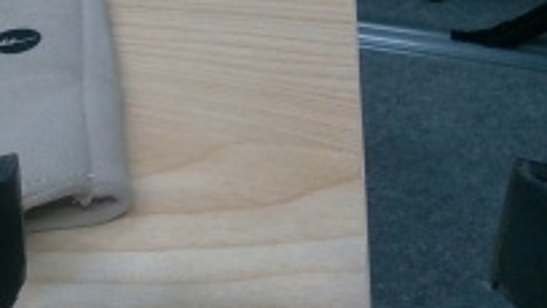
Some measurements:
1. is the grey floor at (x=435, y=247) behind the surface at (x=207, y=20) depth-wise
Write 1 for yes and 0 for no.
1
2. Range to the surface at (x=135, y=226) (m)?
0.143 meters
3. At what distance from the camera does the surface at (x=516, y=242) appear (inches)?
3.6 inches
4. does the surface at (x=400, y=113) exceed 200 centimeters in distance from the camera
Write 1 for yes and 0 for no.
0
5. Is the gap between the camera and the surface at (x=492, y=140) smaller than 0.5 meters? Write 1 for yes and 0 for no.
0
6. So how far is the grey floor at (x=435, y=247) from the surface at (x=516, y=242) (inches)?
33.6 inches
